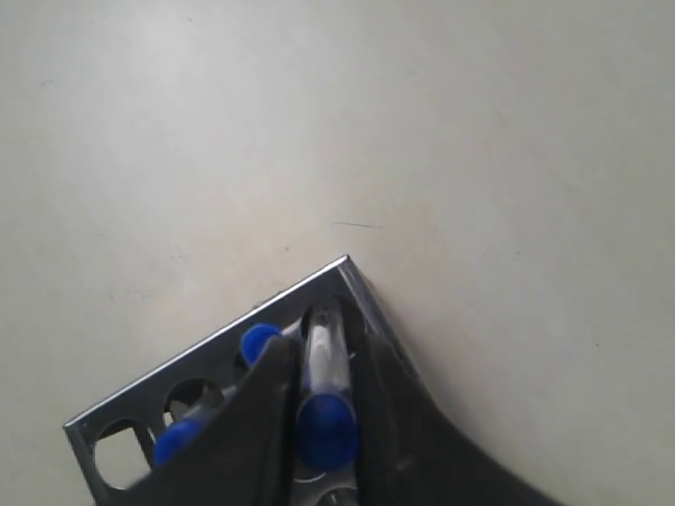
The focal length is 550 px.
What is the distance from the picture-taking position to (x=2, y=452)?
0.894ft

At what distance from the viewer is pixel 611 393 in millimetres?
246

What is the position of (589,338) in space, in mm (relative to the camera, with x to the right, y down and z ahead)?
(112, 38, 250)

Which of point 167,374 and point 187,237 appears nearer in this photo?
point 167,374

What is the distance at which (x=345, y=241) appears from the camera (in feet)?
0.880

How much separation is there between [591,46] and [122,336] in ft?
0.883

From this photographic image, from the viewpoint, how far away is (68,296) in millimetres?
280

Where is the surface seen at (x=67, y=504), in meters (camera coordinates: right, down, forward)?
(-0.127, 0.118, 0.265)

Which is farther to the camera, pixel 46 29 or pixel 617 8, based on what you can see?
pixel 46 29

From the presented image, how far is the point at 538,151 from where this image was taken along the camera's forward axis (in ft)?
0.865

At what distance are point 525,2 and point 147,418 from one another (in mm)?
255

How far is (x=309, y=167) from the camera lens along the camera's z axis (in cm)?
27.6

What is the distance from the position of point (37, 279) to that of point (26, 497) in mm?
104

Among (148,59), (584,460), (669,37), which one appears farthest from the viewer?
(148,59)

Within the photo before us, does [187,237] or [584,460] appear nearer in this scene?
[584,460]

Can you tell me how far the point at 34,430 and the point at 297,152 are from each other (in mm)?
187

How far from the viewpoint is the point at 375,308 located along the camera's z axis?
0.580 ft

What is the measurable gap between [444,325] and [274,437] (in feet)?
0.618

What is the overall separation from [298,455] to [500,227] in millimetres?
185

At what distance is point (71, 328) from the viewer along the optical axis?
27.8cm

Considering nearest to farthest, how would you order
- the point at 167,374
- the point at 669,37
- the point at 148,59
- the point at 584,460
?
the point at 167,374 < the point at 584,460 < the point at 669,37 < the point at 148,59

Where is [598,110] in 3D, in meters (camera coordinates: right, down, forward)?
(0.124, -0.068, 0.263)

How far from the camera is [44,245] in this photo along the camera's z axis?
286 mm
